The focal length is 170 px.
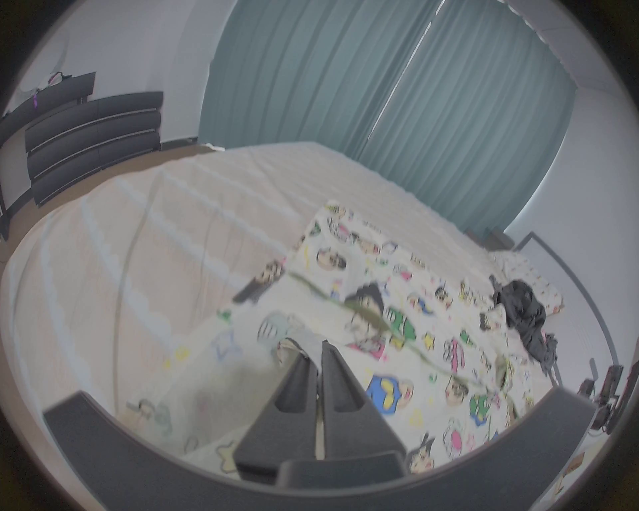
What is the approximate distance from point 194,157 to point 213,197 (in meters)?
0.212

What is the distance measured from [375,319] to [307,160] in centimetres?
60.2

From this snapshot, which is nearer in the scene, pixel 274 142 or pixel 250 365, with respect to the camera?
pixel 250 365

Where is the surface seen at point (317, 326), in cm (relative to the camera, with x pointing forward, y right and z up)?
(14.9, -0.1, -6.5)

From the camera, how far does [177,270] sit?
0.133 m

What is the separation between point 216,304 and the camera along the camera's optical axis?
129mm

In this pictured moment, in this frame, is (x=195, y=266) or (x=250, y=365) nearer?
(x=250, y=365)

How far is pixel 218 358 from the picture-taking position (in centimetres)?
10.0

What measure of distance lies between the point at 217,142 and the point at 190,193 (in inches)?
72.49

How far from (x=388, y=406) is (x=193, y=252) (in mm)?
235

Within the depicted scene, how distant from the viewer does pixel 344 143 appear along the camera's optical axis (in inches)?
48.21

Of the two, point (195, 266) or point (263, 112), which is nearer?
point (195, 266)

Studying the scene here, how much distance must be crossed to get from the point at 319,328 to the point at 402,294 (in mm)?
149

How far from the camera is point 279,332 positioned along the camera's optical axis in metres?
0.132

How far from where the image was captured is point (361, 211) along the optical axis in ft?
1.367

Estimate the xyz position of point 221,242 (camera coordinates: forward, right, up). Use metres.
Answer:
(0.180, -0.110, 0.015)

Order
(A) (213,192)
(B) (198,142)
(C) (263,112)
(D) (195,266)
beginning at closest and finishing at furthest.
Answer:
(D) (195,266) → (A) (213,192) → (C) (263,112) → (B) (198,142)

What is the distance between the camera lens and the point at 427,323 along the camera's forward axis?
0.209 meters

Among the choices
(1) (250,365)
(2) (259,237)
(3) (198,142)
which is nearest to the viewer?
(1) (250,365)

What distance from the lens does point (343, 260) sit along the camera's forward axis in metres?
0.233

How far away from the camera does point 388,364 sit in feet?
0.470

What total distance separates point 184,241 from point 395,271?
11.79 inches

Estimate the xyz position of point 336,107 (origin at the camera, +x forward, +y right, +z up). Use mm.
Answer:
(1076, 143, 1137)
